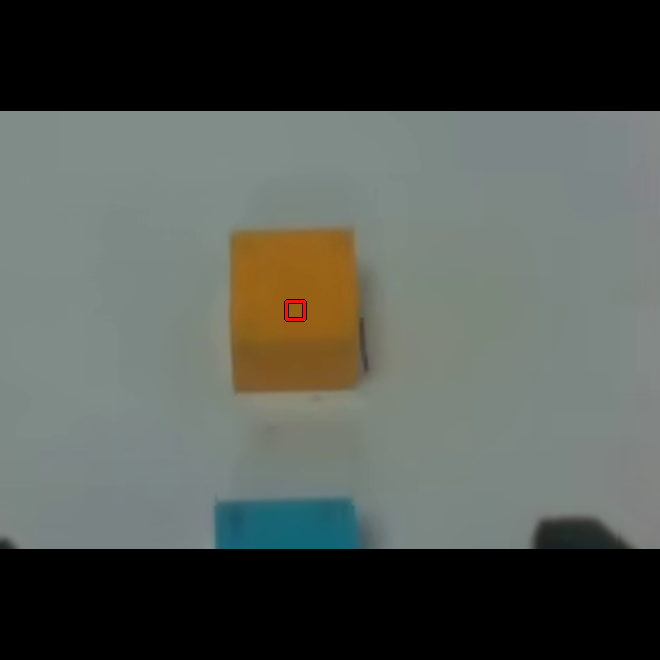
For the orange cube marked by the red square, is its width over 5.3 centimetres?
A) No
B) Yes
A
